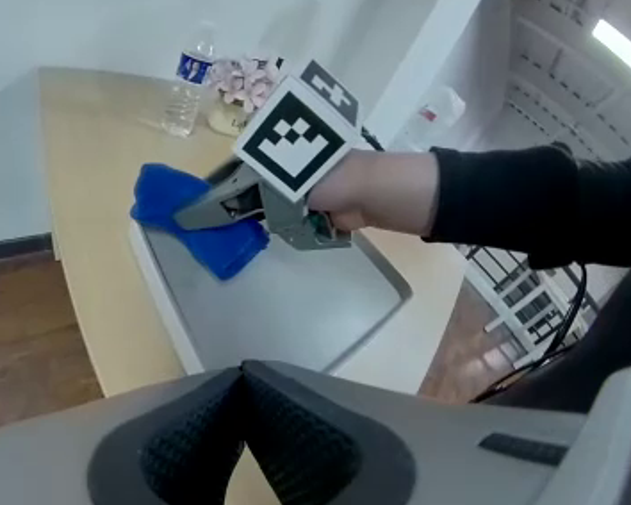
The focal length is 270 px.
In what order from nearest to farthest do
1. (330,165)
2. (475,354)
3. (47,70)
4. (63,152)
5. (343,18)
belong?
(330,165), (63,152), (47,70), (343,18), (475,354)

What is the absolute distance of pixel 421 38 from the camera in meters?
1.09

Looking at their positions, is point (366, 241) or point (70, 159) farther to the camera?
point (366, 241)

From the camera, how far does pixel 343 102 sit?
17.9 cm

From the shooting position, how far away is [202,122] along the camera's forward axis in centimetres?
56.6

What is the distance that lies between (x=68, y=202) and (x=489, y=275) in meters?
3.91

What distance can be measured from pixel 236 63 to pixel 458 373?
227.4 centimetres

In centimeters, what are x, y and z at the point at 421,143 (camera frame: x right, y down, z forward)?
(78.9, -75.9, 187.4)

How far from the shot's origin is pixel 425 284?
0.60 m

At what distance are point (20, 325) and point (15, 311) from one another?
62 millimetres

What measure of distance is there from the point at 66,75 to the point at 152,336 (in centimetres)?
69.7

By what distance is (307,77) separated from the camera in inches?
6.22

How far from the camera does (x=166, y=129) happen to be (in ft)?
1.46

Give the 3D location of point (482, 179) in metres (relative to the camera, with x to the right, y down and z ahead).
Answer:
(0.129, -0.052, 0.196)

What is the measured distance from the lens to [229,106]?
535mm

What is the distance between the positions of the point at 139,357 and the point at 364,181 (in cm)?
23.1

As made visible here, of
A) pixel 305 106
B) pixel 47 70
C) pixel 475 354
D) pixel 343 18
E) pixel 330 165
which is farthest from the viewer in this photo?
pixel 475 354

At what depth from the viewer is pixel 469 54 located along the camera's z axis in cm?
239.1

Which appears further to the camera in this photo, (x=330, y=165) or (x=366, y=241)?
(x=366, y=241)

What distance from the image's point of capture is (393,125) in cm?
157.1

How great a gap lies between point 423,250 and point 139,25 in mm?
1002

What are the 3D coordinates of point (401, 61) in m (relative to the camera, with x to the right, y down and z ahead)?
(0.458, -0.886, 1.132)

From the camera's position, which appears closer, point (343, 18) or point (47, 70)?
point (47, 70)
